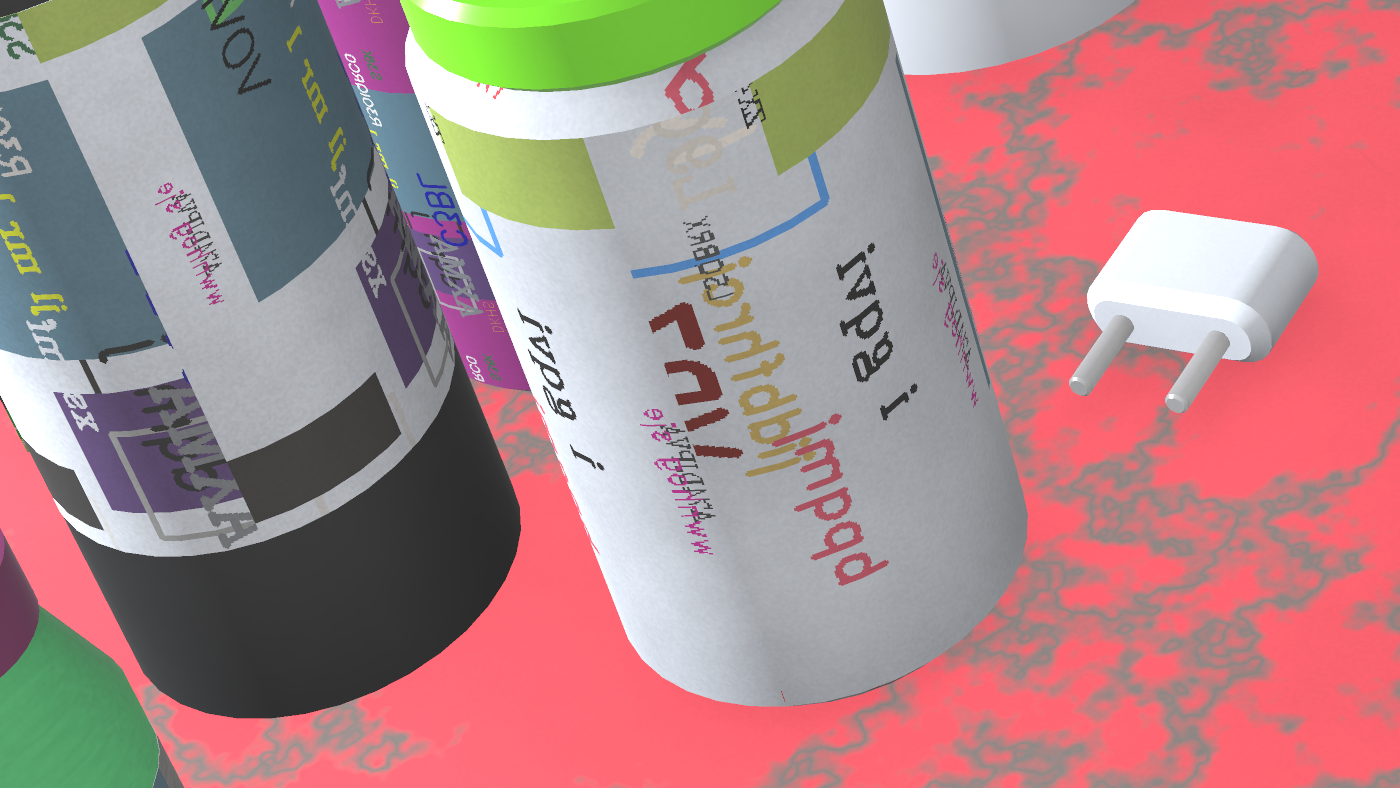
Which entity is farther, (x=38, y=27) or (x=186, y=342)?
(x=186, y=342)

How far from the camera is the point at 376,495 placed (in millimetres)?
610

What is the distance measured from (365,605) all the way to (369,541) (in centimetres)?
1.3

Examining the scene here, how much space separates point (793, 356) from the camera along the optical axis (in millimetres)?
544

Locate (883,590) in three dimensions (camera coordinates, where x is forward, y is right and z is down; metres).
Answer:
(0.576, 0.030, 0.032)

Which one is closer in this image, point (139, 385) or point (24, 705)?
point (24, 705)

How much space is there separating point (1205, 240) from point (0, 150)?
0.217 m

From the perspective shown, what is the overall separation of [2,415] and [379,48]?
145 mm

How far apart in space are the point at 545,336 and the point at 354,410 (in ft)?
0.196

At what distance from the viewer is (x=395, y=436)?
0.609m

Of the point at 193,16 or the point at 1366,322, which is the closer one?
the point at 193,16

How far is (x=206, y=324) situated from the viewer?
1.892ft

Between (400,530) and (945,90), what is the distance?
170 millimetres

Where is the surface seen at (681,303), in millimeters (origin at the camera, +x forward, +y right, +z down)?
(535, -3, -14)

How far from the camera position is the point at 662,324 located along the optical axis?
53.8 cm

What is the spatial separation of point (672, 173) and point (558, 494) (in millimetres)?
147

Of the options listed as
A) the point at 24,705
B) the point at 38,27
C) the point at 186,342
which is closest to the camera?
the point at 24,705

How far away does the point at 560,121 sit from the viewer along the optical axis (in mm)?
518

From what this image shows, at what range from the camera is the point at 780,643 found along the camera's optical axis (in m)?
0.580

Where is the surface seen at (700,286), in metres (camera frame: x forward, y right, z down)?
(0.533, 0.000, -0.016)

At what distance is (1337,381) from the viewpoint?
62.3 cm

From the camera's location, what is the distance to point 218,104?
1.837ft

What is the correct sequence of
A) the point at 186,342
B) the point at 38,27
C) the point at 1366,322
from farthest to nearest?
1. the point at 1366,322
2. the point at 186,342
3. the point at 38,27
